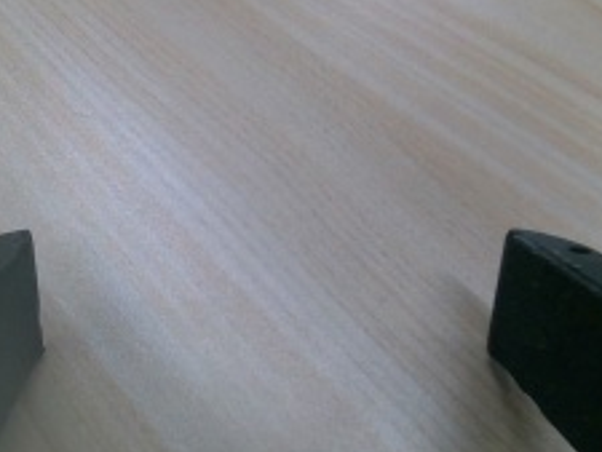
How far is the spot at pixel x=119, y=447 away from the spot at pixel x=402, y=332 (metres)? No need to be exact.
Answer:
0.05 meters.
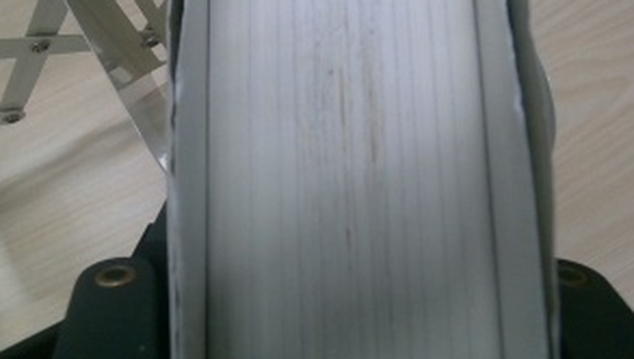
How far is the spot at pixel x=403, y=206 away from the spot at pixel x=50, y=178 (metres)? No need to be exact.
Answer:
0.27 meters.
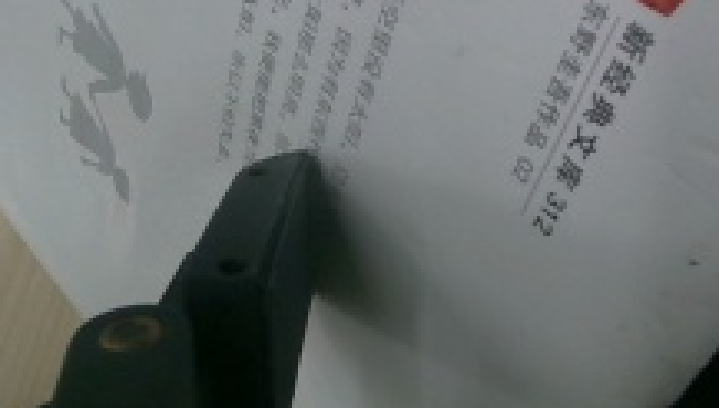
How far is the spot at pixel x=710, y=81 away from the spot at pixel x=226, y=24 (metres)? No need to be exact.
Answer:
0.08 meters.
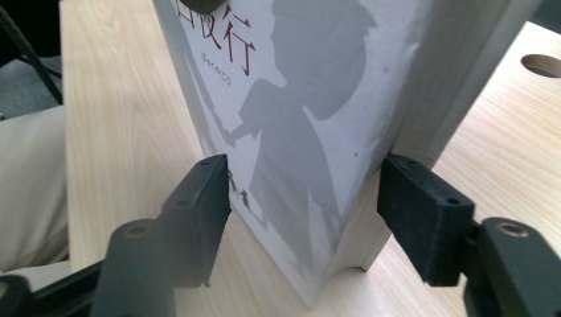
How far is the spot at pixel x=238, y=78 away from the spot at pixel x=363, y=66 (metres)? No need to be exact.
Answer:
0.07 meters.
